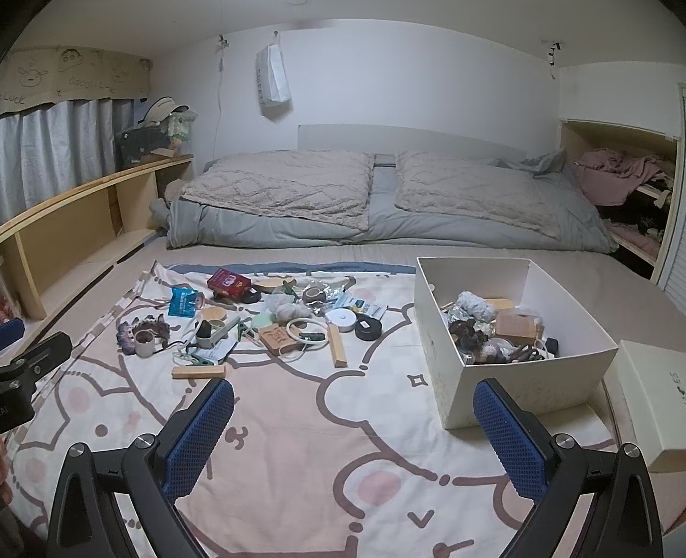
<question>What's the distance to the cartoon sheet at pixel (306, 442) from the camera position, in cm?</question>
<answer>Roughly 30.2 centimetres</answer>
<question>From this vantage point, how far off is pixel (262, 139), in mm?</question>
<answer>Roughly 1213 millimetres</answer>
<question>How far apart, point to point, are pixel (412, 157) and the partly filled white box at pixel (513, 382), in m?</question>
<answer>Roughly 1.035 metres</answer>
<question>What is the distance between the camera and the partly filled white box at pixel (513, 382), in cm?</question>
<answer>Roughly 27.0 centimetres</answer>
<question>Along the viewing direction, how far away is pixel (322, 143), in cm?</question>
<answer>Roughly 121.5 centimetres</answer>
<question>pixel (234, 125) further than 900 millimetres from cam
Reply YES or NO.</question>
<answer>YES</answer>
